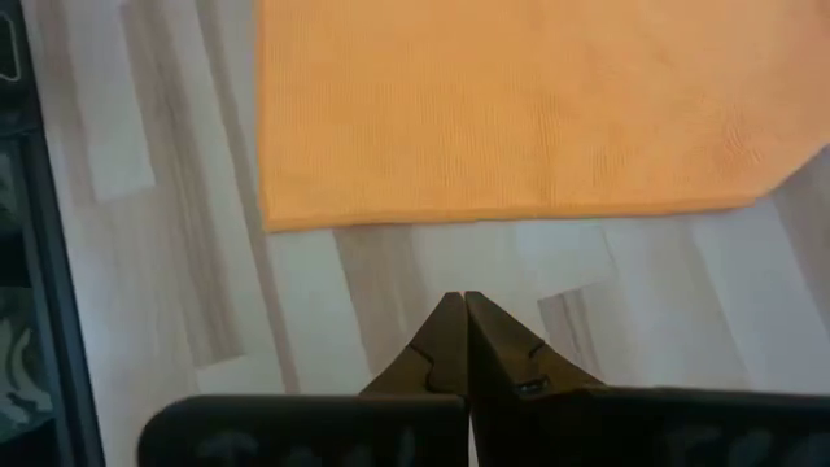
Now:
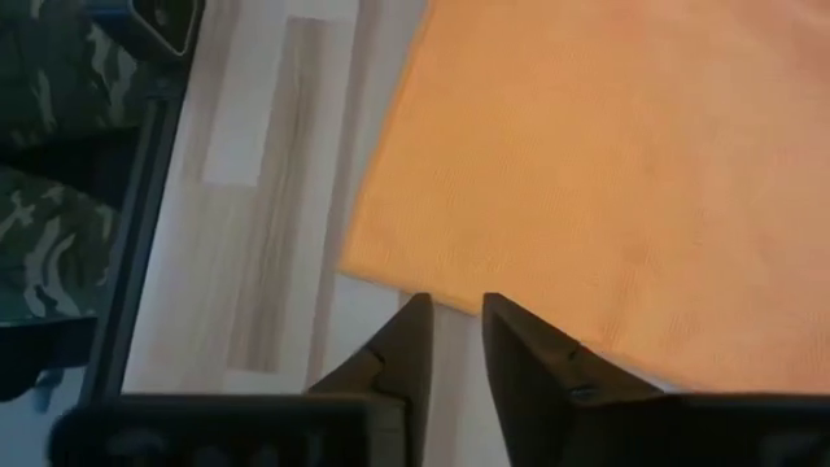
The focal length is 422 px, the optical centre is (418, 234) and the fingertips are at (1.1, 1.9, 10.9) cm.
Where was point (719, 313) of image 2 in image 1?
[640, 133]
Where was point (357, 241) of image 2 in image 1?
[273, 197]
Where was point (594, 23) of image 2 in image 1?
out of view
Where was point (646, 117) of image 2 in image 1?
out of view
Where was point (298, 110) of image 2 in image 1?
[167, 96]
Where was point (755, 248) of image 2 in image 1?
[656, 59]
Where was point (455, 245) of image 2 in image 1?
[370, 163]
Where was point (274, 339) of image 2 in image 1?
[230, 324]
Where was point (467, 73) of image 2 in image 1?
out of view
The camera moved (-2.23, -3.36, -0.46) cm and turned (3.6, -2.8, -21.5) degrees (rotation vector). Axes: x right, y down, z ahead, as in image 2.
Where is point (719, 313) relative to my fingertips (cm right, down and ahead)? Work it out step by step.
Same point in image 1: (640, 133)
Lens distortion: small
Without the rotation = (640, 133) rotated by (-3.6, 2.8, 21.5) degrees = (682, 251)
Shift in y = 251 - 313 = -62 px
Pixels from centre = 251 - 234 = 17 px
Depth = (focal length × move down - pixels from centre × move ahead) / shift = (422 × (-3.36) - 17 × (-0.46)) / (-62) = (-1417.92 - (-7.82)) / (-62) = -1410.1 / (-62) = 22.7 cm
Right of the camera ≈ 16.4 cm
Down from the camera ≈ 4.3 cm
Offset = (right, down, depth) - fingertips = (16.4, 4.3, 22.7) - (1.1, 1.9, 10.9) = (15.3, 2.4, 11.8) cm
Between the fingers? no
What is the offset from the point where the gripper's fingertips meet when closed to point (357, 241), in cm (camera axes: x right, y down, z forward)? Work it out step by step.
Same point in image 1: (273, 197)
Lens distortion: small
Without the rotation = (273, 197) rotated by (-3.6, 2.8, 21.5) degrees = (314, 178)
Shift in y = 178 - 241 = -63 px
Pixels from centre = 178 - 234 = -56 px
Depth = (focal length × move down - pixels from centre × move ahead) / shift = (422 × (-3.36) - (-56) × (-0.46)) / (-63) = (-1417.92 - 25.76) / (-63) = -1443.68 / (-63) = 22.9 cm
Right of the camera = (x - centre x) × depth / focal length = (357 - 418) × 22.9 / 422 = -3.3 cm
Down from the camera = (y - centre y) × depth / focal length = (241 - 234) × 22.9 / 422 = 0.4 cm
Offset = (right, down, depth) - fingertips = (-3.3, 0.4, 22.9) - (1.1, 1.9, 10.9) = (-4.4, -1.5, 12.0) cm
Between the fingers? no
